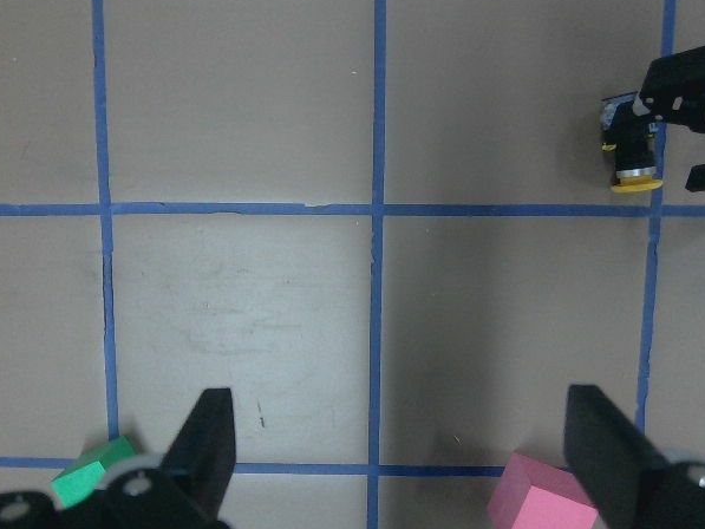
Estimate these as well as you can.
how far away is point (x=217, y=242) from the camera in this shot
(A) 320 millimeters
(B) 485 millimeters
B
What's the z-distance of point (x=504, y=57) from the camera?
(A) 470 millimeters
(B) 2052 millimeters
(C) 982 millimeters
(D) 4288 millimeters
A
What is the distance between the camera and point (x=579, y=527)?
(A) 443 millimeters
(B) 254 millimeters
A
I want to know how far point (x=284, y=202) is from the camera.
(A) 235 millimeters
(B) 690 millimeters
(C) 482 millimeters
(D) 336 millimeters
C
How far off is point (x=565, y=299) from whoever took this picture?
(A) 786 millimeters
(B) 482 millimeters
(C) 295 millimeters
B
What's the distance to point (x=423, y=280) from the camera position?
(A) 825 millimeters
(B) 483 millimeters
B
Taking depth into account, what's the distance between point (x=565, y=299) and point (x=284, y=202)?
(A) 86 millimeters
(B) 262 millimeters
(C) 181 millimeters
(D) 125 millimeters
B
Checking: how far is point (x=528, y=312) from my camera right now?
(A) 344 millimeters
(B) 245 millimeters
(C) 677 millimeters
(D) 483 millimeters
D
